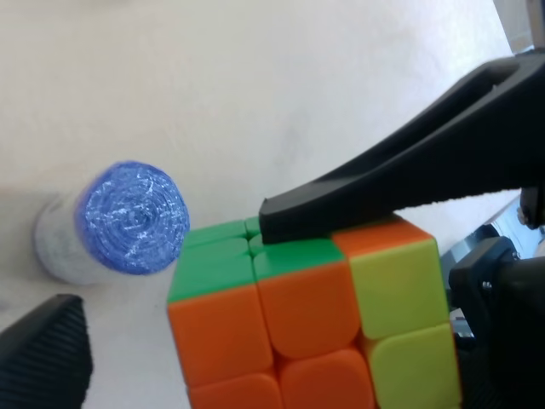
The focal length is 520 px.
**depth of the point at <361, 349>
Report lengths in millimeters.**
108 mm

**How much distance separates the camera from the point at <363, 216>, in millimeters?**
121 mm

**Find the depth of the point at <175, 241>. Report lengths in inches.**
11.7 in

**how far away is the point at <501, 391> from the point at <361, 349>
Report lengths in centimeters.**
3.1 cm

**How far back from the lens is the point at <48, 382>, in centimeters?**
9.3 cm

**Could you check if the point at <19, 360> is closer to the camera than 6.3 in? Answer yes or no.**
yes

